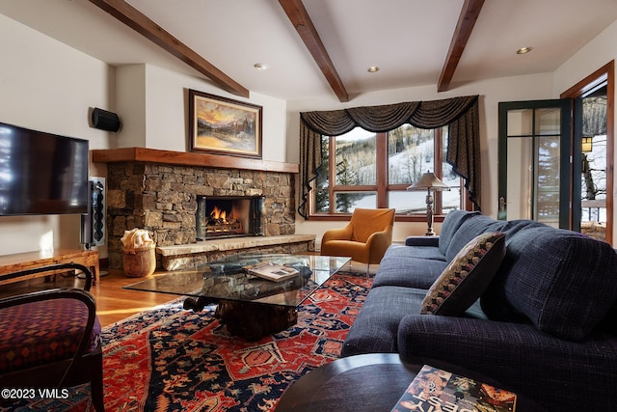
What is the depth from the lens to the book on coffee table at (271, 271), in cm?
211.5
